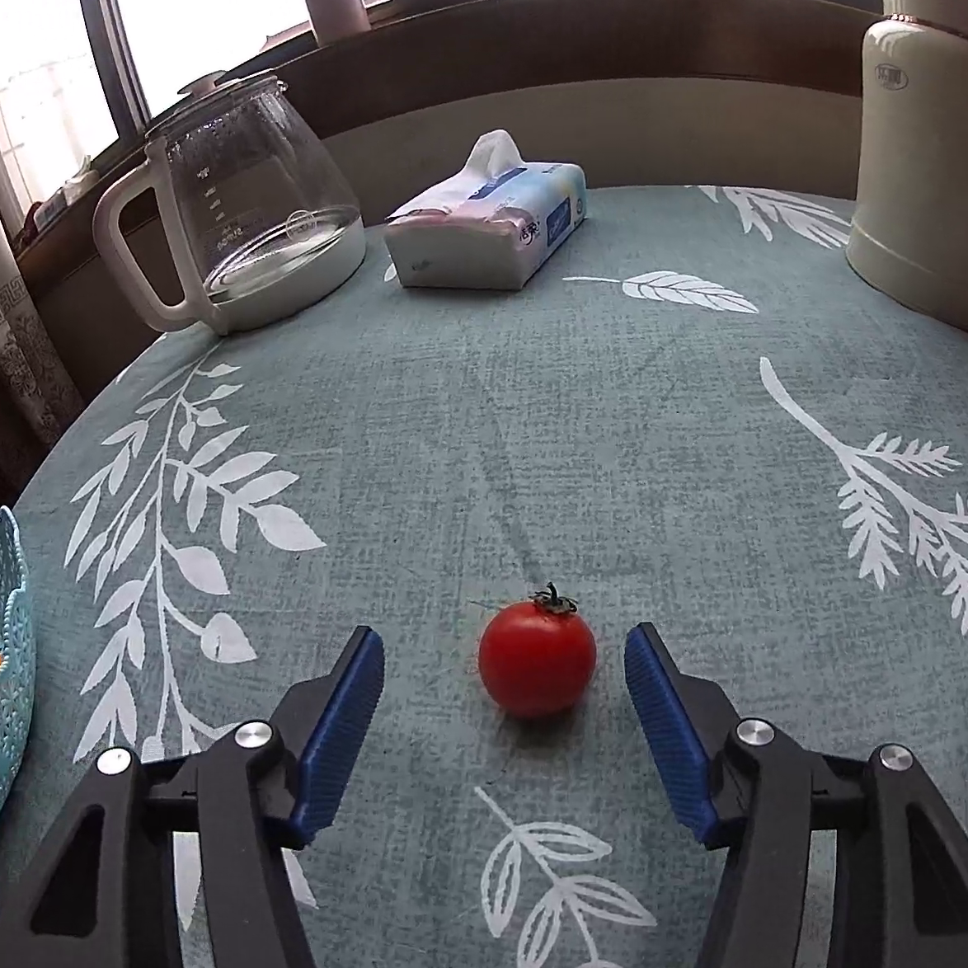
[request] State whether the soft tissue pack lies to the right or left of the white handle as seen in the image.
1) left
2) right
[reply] 2
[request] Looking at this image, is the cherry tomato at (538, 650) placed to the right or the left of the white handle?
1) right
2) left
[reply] 1
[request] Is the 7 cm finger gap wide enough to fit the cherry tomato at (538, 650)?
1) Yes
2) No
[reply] 1
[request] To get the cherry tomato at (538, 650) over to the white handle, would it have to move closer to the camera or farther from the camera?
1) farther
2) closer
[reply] 1
